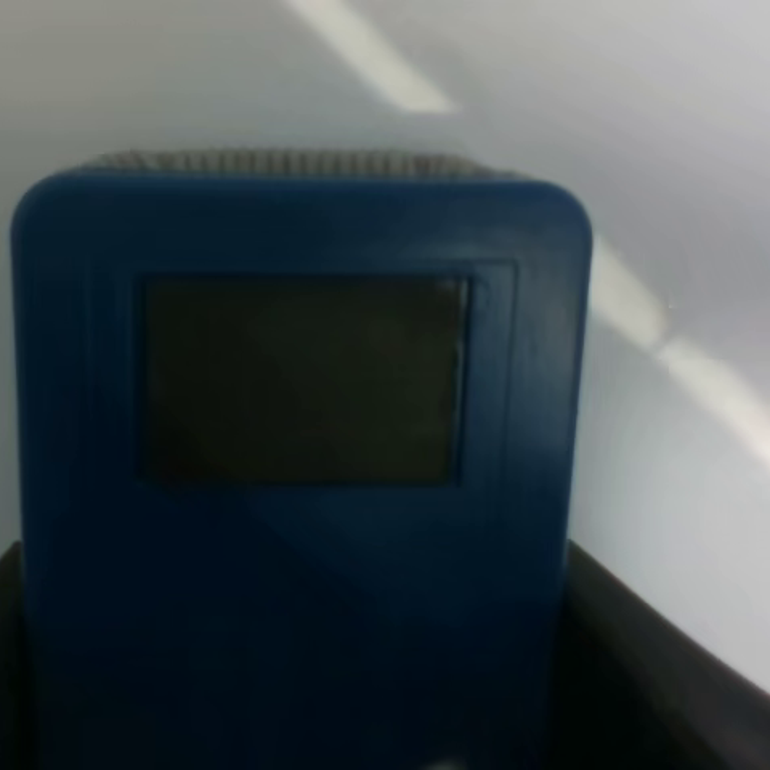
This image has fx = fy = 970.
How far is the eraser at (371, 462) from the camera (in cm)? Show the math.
Actual span ≈ 5.7 cm
Edges: (21, 462), (571, 462)
Apparent span = 571 − 21 = 550 px
Depth = focal length × actual span / apparent span = 970 × 5.7 / 550 = 10.1 cm
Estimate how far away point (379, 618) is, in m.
0.10
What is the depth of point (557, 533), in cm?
10.5
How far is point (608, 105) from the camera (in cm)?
14.0
